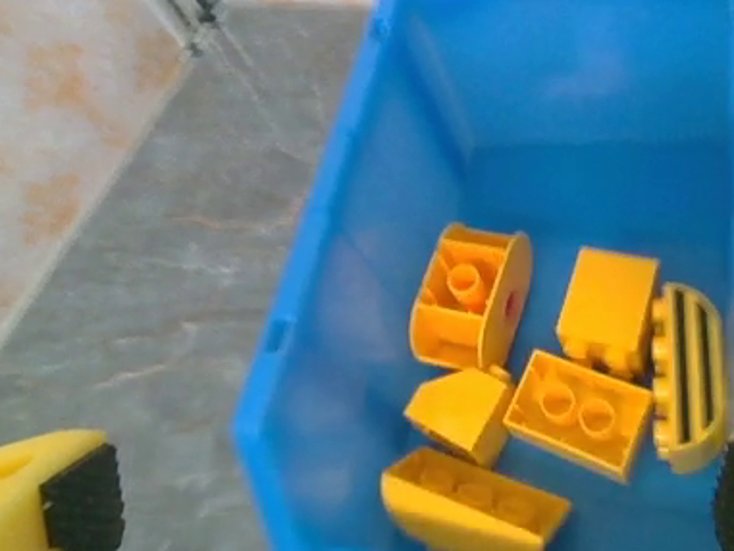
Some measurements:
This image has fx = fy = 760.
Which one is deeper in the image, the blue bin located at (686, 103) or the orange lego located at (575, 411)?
the blue bin
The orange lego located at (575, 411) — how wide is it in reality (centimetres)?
3.3 cm
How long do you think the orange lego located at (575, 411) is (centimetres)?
4.9 cm
